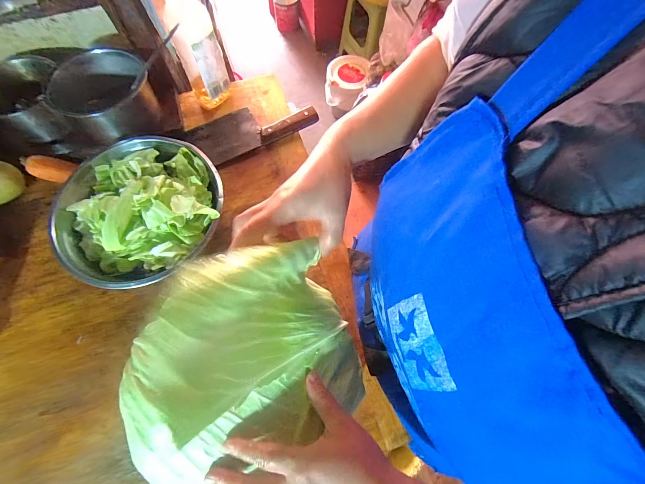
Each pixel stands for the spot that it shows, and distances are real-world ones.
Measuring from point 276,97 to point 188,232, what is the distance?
339 mm

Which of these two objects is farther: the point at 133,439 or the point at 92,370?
the point at 92,370

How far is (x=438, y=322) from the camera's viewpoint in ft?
0.601

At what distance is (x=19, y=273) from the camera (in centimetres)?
45.6

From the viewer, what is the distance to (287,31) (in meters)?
1.717

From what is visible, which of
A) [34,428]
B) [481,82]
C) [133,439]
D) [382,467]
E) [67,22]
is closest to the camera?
[481,82]

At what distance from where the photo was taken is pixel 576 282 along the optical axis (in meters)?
0.128

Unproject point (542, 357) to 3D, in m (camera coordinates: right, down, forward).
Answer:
(0.101, 0.053, 0.137)

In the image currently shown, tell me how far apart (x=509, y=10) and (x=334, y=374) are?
0.330 metres

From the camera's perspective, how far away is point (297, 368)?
1.041ft

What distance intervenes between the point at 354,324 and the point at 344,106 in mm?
1337

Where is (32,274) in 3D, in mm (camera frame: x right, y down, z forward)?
(-443, 49, 455)

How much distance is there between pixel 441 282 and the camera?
18.2 cm

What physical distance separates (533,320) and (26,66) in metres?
0.773

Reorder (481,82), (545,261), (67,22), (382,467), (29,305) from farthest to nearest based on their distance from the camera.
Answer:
(67,22) > (29,305) > (382,467) > (481,82) > (545,261)

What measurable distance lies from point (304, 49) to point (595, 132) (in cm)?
187.7

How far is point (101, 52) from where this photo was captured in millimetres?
494

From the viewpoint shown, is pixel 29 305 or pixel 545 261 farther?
pixel 29 305

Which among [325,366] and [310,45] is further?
[310,45]

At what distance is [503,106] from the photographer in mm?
161

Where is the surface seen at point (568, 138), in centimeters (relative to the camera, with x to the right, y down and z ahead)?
(10.9, -4.6, 13.3)

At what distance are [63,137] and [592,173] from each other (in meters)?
0.716

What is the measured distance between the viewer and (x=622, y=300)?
4.46 inches
